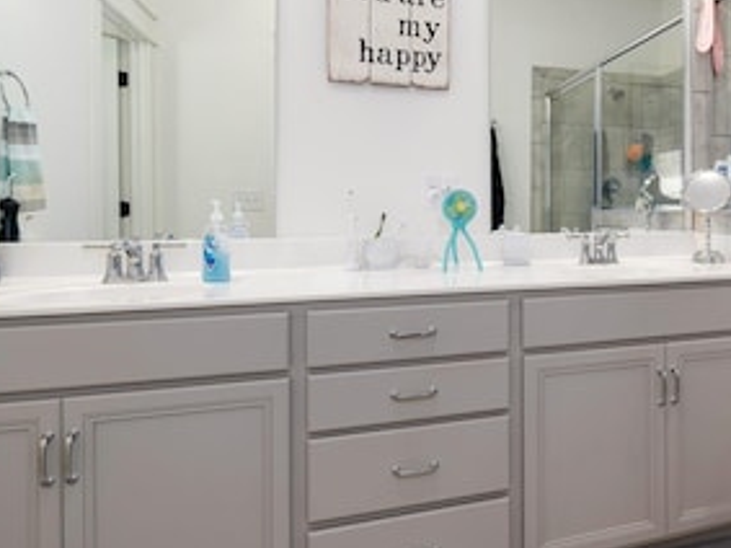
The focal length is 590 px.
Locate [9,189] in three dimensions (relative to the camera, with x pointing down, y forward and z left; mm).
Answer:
(-261, 2017, 924)

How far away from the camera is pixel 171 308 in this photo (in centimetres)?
147

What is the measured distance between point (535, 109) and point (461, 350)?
1005 millimetres

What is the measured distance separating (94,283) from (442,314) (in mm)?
1026

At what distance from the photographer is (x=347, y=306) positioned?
4.92 ft

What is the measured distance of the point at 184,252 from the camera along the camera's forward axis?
6.67 ft

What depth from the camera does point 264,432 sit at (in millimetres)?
1514

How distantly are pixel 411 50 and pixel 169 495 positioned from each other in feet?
4.61

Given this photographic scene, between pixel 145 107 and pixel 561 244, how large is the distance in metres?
1.41

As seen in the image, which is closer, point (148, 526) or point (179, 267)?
point (148, 526)

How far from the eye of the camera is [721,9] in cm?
199

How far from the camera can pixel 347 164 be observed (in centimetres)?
203

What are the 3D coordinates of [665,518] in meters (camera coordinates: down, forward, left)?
(0.70, 1.60, -0.86)

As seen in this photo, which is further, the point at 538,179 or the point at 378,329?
the point at 538,179

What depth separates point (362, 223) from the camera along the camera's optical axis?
2.05 m

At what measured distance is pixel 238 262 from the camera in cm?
203

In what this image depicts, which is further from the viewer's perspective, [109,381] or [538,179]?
[538,179]

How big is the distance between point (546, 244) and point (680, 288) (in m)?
0.63

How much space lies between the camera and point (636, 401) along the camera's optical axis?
5.13ft

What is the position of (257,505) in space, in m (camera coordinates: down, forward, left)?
(0.50, 1.54, 0.20)

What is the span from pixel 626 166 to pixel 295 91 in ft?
4.09
